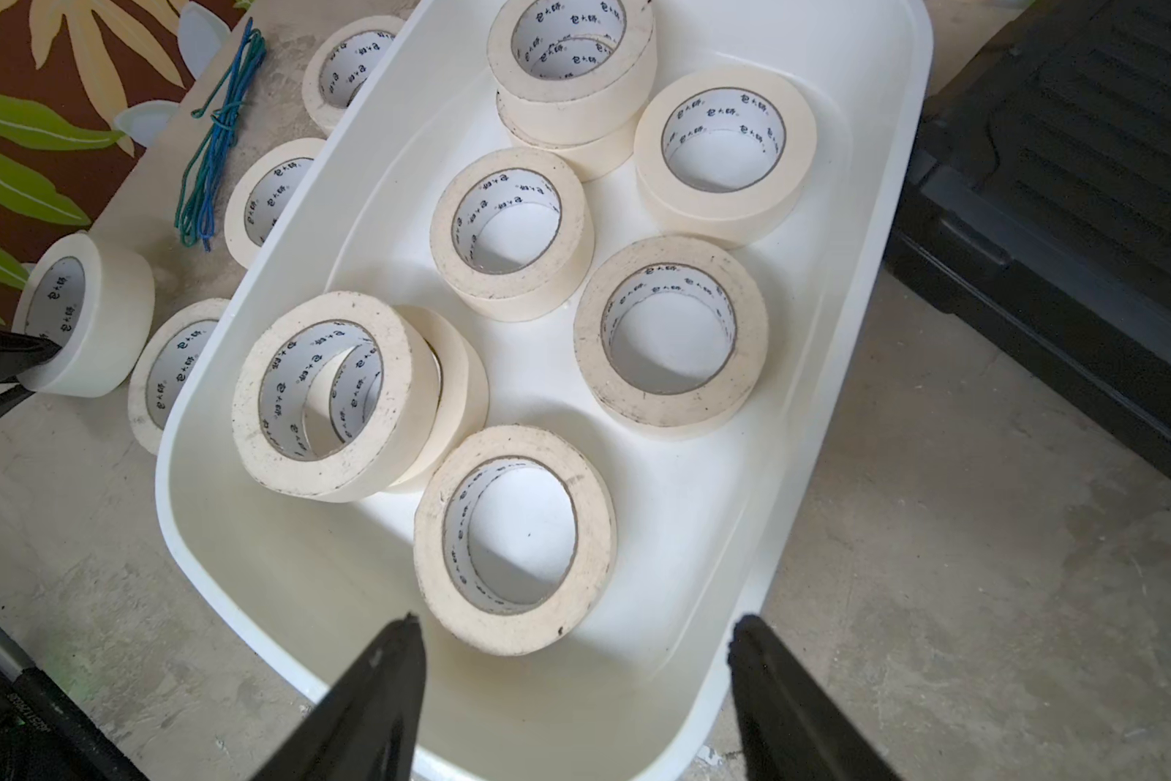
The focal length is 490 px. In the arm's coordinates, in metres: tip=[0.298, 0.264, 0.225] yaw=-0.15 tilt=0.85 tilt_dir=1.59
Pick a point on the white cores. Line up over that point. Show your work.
White cores: pixel (707, 110)
Where the gripper would land: (638, 595)
Error right in the picture ≈ 0.063 m
Error up in the picture ≈ 0.304 m
Picture right, in the arm's axes = (cos(yaw), sin(yaw)) = (cos(-0.15), sin(-0.15)) = (0.989, -0.149)
Picture up, in the arm's axes = (-sin(yaw), cos(yaw)) = (0.149, 0.989)
Move = error right × picture right + error up × picture up = 0.063 × (0.989, -0.149) + 0.304 × (0.149, 0.989) = (0.108, 0.291) m
Goal = tip + move = (0.298, 0.264) + (0.108, 0.291) = (0.406, 0.555) m
Length of the move = √(0.108² + 0.291²) = 0.310 m
Lined up before the move (within 0.02 m)? 0.310 ≥ 0.02, so no
